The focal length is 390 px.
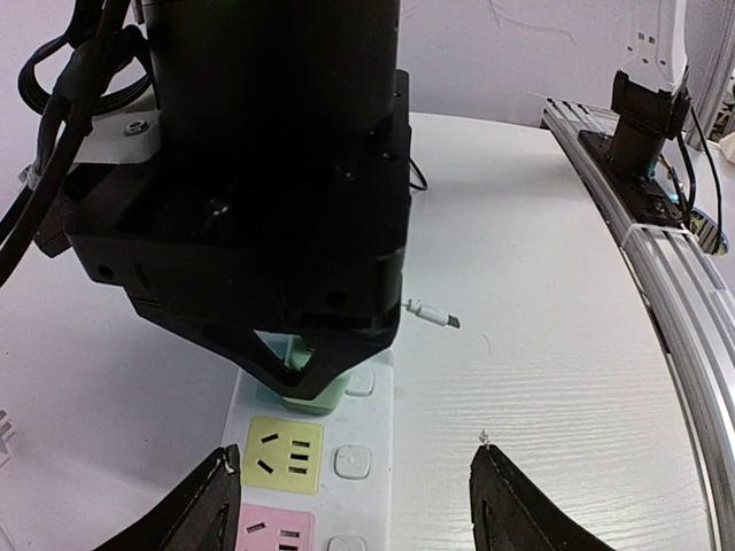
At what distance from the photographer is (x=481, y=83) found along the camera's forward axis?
0.515 metres

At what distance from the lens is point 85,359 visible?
23.2 centimetres

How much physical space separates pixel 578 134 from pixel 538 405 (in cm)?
40.7

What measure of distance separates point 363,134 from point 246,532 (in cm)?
16.1

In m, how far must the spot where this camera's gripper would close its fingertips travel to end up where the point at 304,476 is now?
0.078

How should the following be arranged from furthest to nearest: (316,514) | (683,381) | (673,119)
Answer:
1. (673,119)
2. (683,381)
3. (316,514)

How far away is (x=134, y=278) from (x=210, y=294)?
0.051 ft

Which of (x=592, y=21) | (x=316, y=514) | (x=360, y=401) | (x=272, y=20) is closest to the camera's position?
(x=272, y=20)

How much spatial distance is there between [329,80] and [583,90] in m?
0.613

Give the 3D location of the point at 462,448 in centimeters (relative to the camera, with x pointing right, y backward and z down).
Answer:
(5.9, -19.6, 9.9)

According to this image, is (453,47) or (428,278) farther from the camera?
(453,47)

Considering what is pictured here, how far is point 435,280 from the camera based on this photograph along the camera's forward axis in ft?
0.942

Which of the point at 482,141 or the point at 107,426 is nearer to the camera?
the point at 107,426

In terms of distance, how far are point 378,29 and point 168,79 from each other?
4.1 centimetres

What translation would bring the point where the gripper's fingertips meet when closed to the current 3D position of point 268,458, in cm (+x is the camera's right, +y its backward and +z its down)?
(-3.9, -6.6, 3.2)

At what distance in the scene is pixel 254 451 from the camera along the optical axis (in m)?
0.160

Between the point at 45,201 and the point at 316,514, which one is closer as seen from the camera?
the point at 45,201

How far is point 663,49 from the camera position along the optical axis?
239mm

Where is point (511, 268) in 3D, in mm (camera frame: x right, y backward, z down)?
(124, -297, -1)

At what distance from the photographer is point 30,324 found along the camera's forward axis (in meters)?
0.251

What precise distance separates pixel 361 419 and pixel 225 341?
0.313 feet

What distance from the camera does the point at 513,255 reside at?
1.009 feet

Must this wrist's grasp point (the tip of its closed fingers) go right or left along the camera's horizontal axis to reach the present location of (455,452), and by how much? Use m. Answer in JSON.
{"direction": "right", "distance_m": 0.055}

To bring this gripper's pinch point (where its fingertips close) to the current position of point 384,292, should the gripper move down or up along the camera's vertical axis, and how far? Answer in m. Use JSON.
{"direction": "up", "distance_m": 0.049}

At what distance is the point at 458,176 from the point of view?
1.300 ft

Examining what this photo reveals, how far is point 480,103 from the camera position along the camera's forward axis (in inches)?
21.16

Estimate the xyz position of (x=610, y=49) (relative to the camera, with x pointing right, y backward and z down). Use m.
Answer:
(0.387, -0.444, -0.334)
